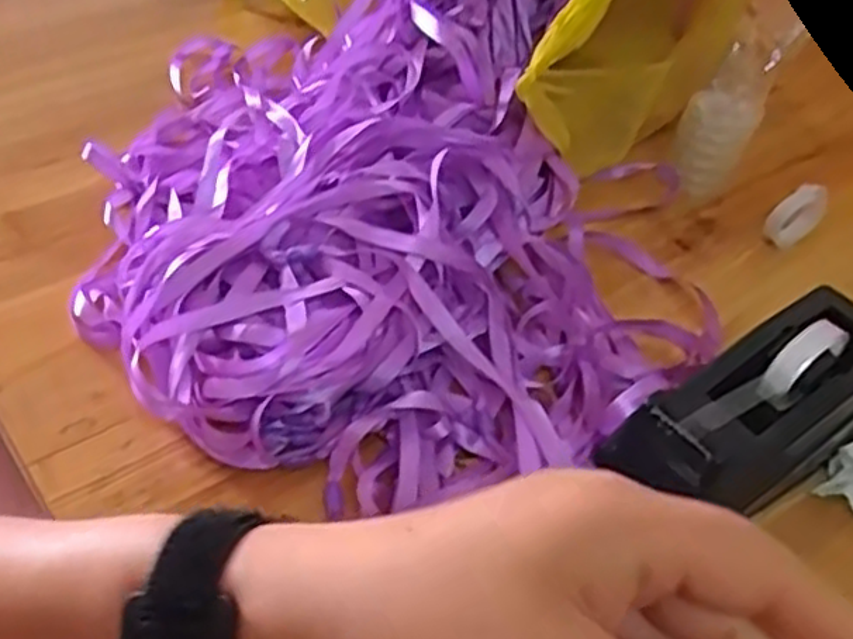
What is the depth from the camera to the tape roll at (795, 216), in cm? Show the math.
Edge pixels: (825, 187), (769, 243)
Actual span across the view ~ 5.0 cm
Apparent span = sqrt((825 - 769)**2 + (243 - 187)**2) = 79 px
Focal length ~ 870 px
Distance from the camera = focal length * actual span / apparent span = 870 * 5.0 / 79 = 55.1 cm
